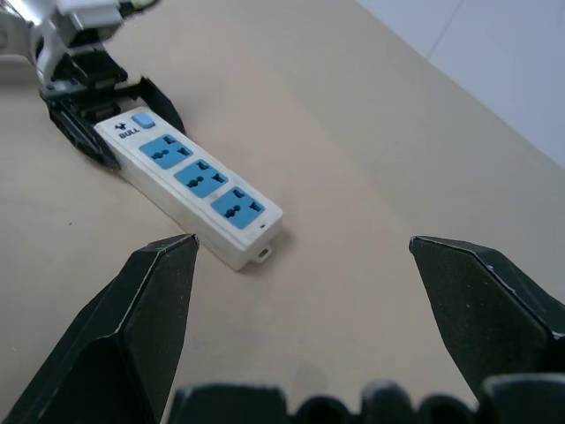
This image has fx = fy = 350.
<question>What depth does the camera see the spot at pixel (387, 17) at, in cm?</question>
<answer>71.3cm</answer>
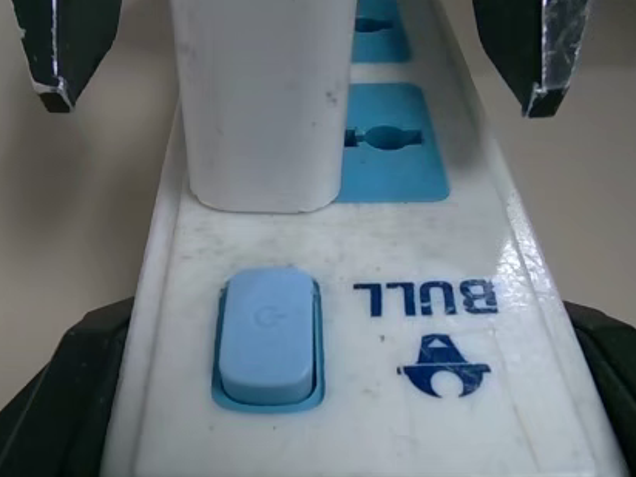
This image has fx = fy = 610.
<question>What depth does the camera see the spot at pixel (37, 278) at, in cm?</question>
<answer>12.1cm</answer>
